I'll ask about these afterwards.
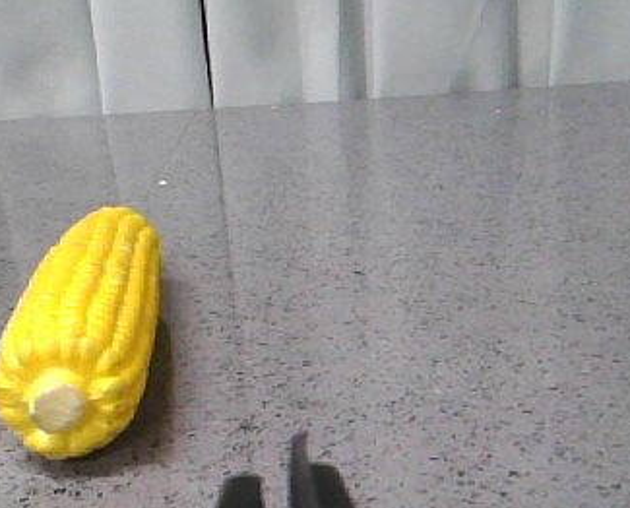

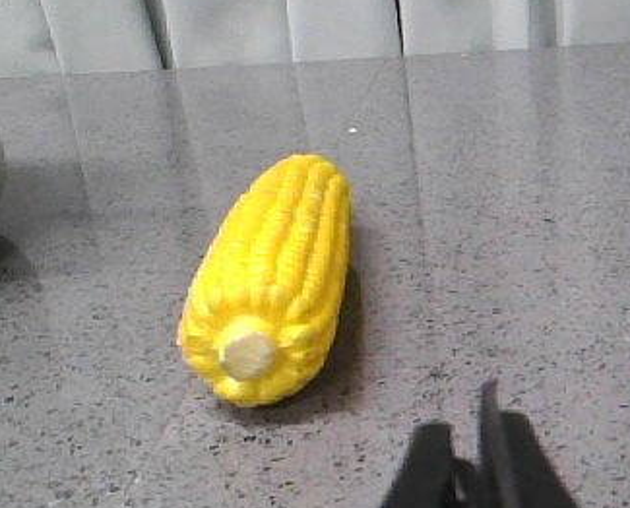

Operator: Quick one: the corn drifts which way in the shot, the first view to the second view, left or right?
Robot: Right
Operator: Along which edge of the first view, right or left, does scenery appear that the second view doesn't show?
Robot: Right
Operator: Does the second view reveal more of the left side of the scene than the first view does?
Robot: Yes
